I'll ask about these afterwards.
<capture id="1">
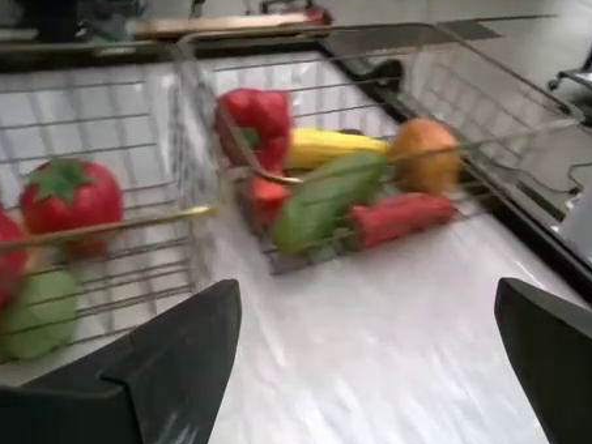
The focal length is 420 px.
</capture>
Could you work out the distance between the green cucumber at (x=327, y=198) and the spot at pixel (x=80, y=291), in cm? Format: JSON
{"value_cm": 20.0}
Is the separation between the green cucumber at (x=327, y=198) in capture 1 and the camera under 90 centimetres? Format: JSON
{"value": true}
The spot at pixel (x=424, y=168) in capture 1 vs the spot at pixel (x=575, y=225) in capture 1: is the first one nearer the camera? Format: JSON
{"value": true}
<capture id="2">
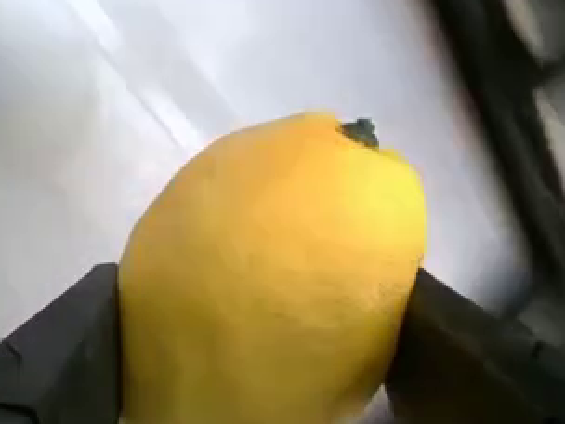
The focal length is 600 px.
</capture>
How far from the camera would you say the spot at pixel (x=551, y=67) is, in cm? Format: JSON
{"value_cm": 27.5}
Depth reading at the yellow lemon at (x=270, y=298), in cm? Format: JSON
{"value_cm": 8.1}
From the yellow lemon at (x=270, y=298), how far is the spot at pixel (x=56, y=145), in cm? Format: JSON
{"value_cm": 12.8}
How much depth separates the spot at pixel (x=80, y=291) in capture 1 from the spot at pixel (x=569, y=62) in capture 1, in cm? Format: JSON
{"value_cm": 330.6}
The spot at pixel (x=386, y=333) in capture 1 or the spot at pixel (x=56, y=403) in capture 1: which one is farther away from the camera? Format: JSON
{"value": "spot at pixel (x=386, y=333) in capture 1"}
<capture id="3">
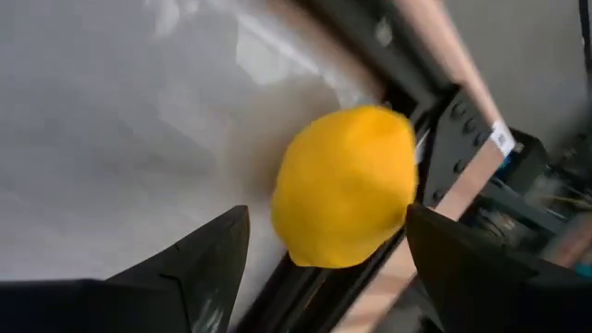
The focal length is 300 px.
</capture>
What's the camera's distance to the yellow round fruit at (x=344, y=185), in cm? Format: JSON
{"value_cm": 10.1}
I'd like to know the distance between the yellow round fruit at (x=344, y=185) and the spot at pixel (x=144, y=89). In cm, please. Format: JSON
{"value_cm": 7.2}
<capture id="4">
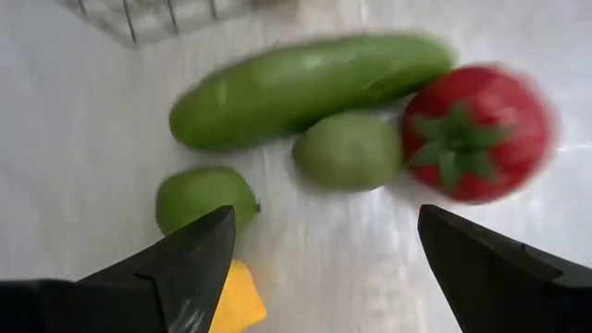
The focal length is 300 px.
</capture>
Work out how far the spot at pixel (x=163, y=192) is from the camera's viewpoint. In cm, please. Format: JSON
{"value_cm": 16.4}
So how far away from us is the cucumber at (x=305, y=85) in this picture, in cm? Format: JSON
{"value_cm": 15.9}
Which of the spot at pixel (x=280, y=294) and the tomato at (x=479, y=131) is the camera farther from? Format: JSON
{"value": "spot at pixel (x=280, y=294)"}
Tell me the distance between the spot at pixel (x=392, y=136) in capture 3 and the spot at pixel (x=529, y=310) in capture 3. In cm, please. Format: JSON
{"value_cm": 6.5}
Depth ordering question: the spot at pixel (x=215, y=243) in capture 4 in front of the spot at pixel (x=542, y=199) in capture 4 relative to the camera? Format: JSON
{"value": true}
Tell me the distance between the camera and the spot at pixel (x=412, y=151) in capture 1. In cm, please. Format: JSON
{"value_cm": 41.9}
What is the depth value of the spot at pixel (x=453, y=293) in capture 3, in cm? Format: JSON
{"value_cm": 7.9}
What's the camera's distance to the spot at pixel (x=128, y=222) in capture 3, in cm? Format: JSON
{"value_cm": 11.5}
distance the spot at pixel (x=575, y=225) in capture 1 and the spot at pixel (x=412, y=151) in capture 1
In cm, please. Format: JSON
{"value_cm": 151.2}
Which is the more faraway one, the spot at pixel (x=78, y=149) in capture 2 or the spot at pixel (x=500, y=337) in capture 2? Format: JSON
{"value": "spot at pixel (x=78, y=149) in capture 2"}
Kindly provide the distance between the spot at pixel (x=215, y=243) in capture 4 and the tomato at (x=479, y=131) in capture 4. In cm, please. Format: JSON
{"value_cm": 12.2}
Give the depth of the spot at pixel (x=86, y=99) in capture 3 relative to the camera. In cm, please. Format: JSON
{"value_cm": 8.8}
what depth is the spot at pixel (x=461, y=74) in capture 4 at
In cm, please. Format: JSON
{"value_cm": 14.7}
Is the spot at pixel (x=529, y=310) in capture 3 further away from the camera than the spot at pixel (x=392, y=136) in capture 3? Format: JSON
{"value": false}
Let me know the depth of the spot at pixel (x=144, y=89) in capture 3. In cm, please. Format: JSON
{"value_cm": 9.5}
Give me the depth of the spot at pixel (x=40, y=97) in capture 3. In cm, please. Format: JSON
{"value_cm": 8.3}
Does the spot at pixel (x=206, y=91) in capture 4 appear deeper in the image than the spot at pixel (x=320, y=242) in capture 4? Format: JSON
{"value": false}
